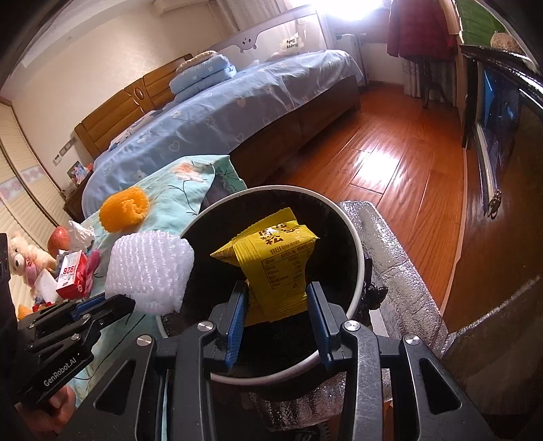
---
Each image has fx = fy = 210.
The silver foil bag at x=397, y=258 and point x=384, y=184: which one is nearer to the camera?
the silver foil bag at x=397, y=258
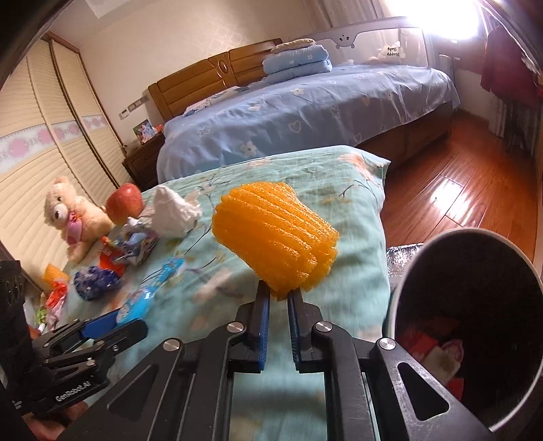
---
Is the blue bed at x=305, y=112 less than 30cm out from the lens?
no
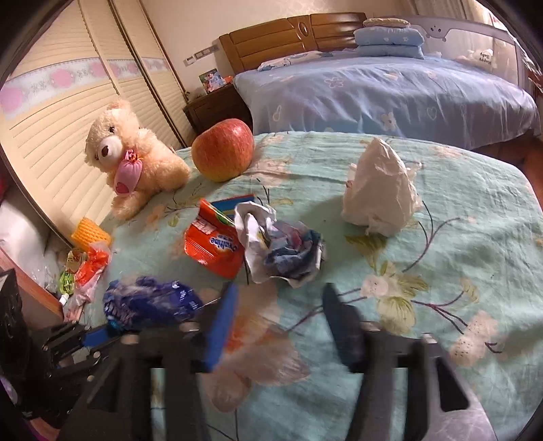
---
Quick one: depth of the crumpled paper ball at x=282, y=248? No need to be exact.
14cm
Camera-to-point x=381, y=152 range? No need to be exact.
12cm
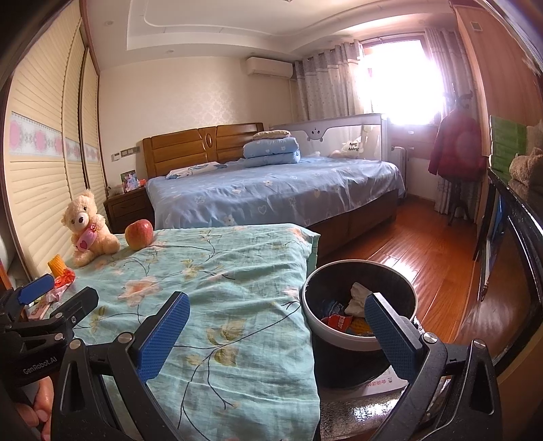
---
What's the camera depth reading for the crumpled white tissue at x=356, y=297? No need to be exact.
39cm
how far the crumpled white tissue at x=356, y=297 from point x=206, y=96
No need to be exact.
304cm
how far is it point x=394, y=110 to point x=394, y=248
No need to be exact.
192cm
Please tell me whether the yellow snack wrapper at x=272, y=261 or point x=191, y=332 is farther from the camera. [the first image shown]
the yellow snack wrapper at x=272, y=261
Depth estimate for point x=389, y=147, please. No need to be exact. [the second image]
76cm
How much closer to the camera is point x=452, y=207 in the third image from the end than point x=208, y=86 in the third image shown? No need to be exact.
93cm
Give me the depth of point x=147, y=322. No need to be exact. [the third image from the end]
18cm
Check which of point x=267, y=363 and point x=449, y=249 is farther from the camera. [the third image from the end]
point x=449, y=249
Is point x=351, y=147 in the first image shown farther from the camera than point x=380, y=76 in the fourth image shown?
no
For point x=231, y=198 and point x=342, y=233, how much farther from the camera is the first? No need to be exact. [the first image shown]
6cm
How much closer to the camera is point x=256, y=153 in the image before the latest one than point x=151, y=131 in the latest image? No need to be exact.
178cm
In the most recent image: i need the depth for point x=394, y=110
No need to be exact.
198cm
